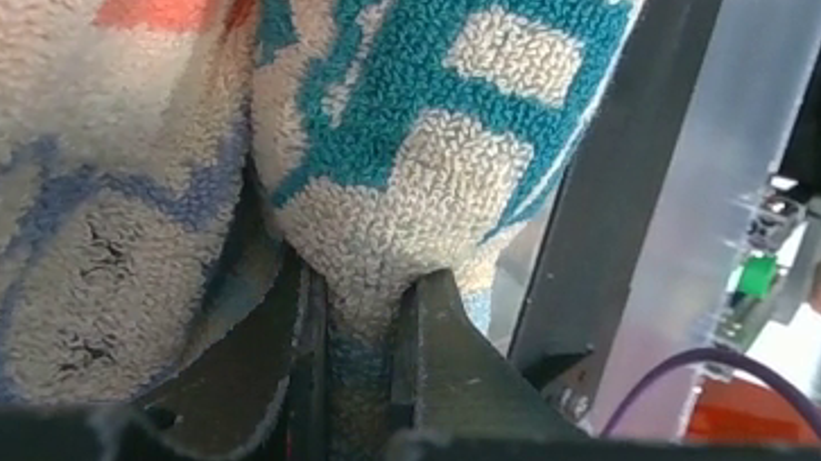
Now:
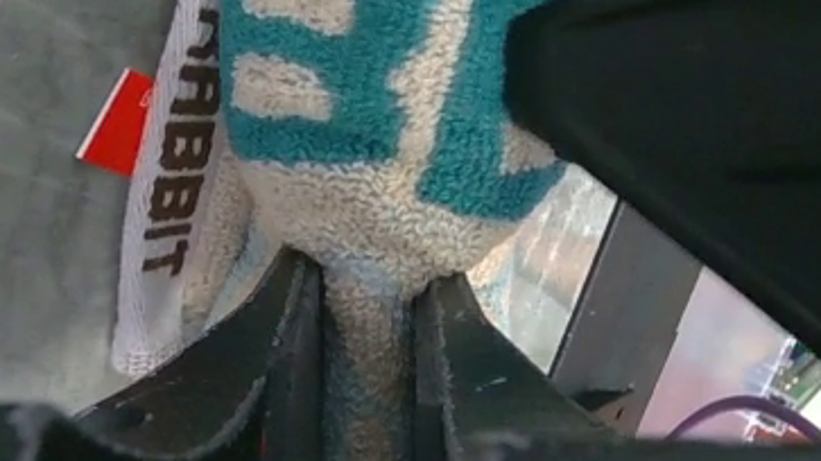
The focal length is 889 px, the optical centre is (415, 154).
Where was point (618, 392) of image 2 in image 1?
[578, 354]
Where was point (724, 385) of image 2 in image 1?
[673, 340]
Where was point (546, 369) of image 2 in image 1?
[508, 344]
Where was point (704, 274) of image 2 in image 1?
[652, 228]
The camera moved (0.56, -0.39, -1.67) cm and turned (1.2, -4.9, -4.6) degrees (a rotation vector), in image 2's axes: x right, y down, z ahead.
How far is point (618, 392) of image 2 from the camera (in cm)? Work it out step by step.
Same point in image 1: (578, 354)
Lens distortion: small
Without the rotation = (578, 354) rotated by (-1.2, 4.9, 4.6) degrees = (641, 393)
Parallax in x = 641 − 618 = 23 px
Pixels from centre = 641 − 415 = 226 px
Depth = (focal length × move right − pixels from centre × move ahead) / parallax = (889 × 0.56 − 226 × (-1.67)) / 23 = (497.84 − (-377.42)) / 23 = 875.26 / 23 = 38.1 cm
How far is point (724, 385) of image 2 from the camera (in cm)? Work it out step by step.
Same point in image 1: (673, 340)
Lens distortion: small
Without the rotation = (673, 340) rotated by (-1.2, 4.9, 4.6) degrees = (742, 389)
Parallax in x = 742 − 724 = 18 px
Pixels from centre = 742 − 415 = 327 px
Depth = (focal length × move right − pixels from centre × move ahead) / parallax = (889 × 0.56 − 327 × (-1.67)) / 18 = (497.84 − (-546.09)) / 18 = 1043.93 / 18 = 58.0 cm
